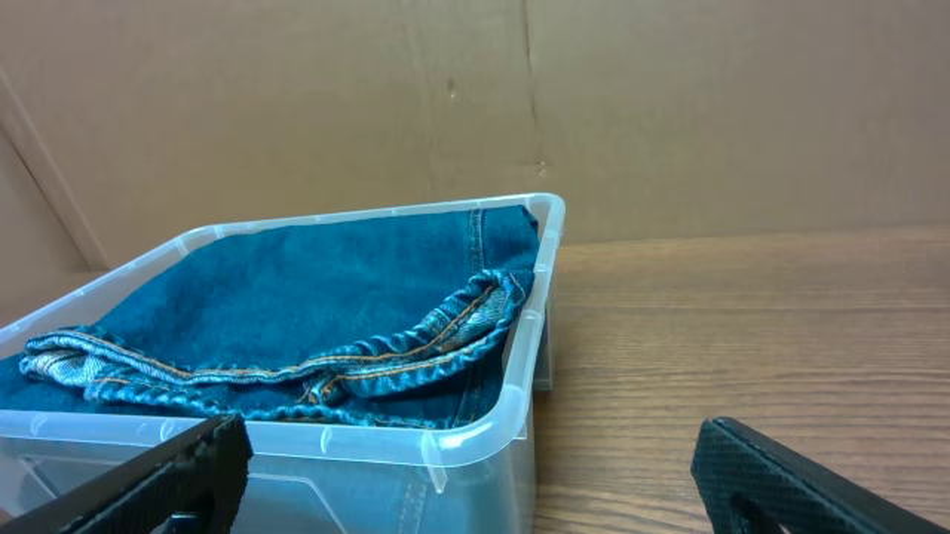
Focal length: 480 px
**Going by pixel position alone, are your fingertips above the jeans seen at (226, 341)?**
no

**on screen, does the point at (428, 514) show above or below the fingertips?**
below

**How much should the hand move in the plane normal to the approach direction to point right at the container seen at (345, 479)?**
left 5.3 cm; down 9.4 cm

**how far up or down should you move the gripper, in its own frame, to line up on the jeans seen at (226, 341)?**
down 10.2 cm

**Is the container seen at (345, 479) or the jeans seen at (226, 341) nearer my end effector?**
the container

